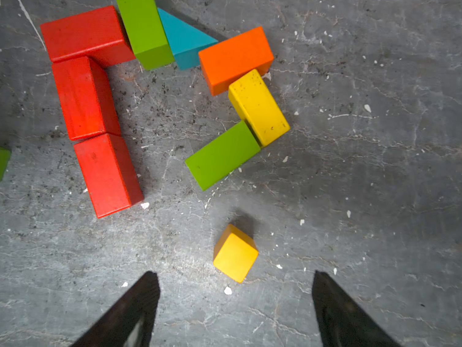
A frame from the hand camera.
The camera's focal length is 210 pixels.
How far should the fingers shift up or down, in the wrist frame, to be in line with the teal triangle near x=183, y=41 (centimetres)? Number only. Count up as positive. 9.6
Compute the left/right, up/down and forward/back components of the move to the unfinished heart near x=84, y=98, in the hand frame. Report lengths in centimetres. Number only. Positive means right and up and forward. [-12.8, 5.7, 10.7]
the orange-yellow cube near x=235, y=253 less than 12 centimeters from the end effector fingertips Yes
State the lateral offset of the teal triangle near x=183, y=41 with respect to the gripper tips. Report lengths in centimetres. Number only. Positive means right. -5.0
How far must I push the gripper forward so the fingertips line up with the teal triangle near x=183, y=41 (centimetres)? Number only. 13.3
